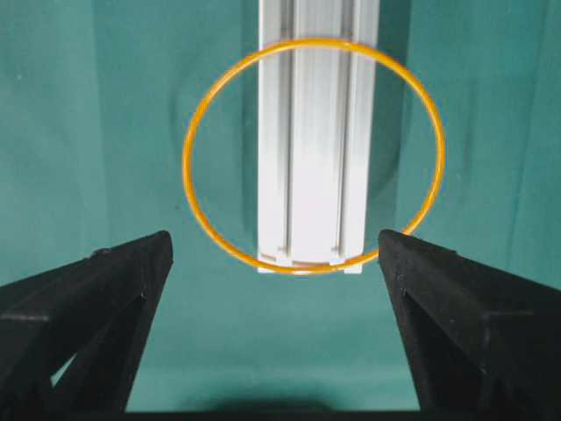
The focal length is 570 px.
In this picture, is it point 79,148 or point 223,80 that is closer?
point 223,80

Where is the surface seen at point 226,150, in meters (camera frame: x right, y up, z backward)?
(-0.029, 0.040, -0.336)

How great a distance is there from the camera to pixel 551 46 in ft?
1.047

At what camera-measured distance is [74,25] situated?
311 millimetres

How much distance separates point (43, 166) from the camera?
13.24 inches

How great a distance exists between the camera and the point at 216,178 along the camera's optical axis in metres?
0.341

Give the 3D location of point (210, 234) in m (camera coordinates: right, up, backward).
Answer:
(-0.037, -0.009, -0.322)

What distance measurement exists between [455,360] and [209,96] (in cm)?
21.4

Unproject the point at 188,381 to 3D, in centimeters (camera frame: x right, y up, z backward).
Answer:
(-6.0, -11.3, -39.3)

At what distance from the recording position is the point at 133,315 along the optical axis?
0.437ft

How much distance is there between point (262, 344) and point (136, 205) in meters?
0.125

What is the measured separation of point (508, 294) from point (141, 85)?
0.270 metres

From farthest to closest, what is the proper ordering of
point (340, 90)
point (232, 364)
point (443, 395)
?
1. point (232, 364)
2. point (340, 90)
3. point (443, 395)

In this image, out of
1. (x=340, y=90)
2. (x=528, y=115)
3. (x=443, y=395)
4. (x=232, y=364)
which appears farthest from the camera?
(x=232, y=364)

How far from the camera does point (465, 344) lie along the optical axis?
0.096m

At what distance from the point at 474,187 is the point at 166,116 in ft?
0.621

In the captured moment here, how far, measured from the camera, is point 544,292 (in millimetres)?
95

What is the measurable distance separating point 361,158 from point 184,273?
136 mm

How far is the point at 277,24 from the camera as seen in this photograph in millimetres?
287

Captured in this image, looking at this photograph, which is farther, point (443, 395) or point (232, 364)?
point (232, 364)

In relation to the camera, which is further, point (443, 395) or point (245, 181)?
point (245, 181)

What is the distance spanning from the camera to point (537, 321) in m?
0.084

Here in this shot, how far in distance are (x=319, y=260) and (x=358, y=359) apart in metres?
0.095
